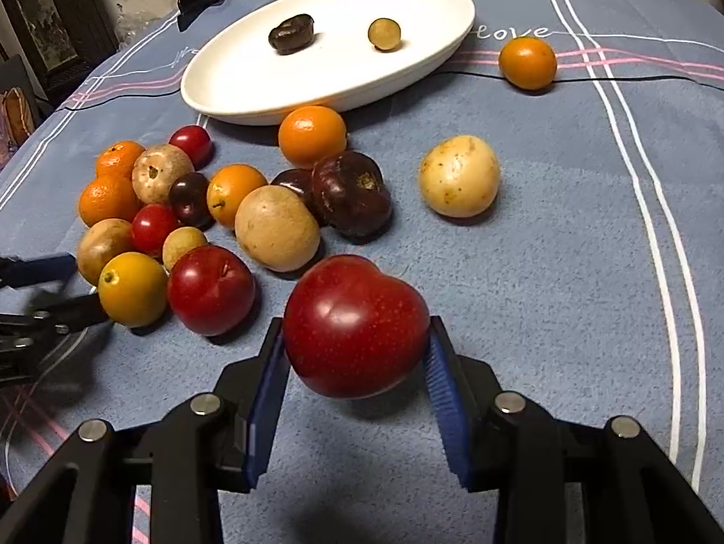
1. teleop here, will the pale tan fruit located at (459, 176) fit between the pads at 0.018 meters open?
No.
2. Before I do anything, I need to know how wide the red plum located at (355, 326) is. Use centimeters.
4.0 centimeters.
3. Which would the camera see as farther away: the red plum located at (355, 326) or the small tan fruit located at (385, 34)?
The small tan fruit.
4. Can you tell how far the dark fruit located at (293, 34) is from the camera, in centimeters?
32.7 centimeters.
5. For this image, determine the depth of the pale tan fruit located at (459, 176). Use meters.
0.164 meters.
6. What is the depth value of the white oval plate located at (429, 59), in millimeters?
228 millimeters.
